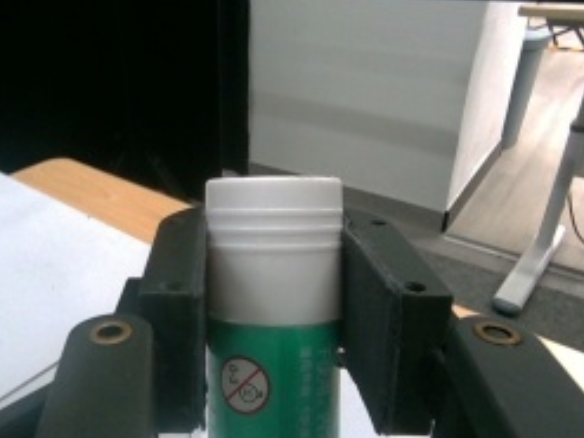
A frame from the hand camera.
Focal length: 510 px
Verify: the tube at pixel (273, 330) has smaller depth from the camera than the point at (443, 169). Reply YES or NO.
YES
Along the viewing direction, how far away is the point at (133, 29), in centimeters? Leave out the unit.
123.2
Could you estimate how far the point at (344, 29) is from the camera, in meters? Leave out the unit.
1.665
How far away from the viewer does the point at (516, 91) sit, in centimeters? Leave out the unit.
231.2
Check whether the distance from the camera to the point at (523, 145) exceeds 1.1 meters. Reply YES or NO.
YES
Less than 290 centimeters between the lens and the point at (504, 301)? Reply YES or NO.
YES
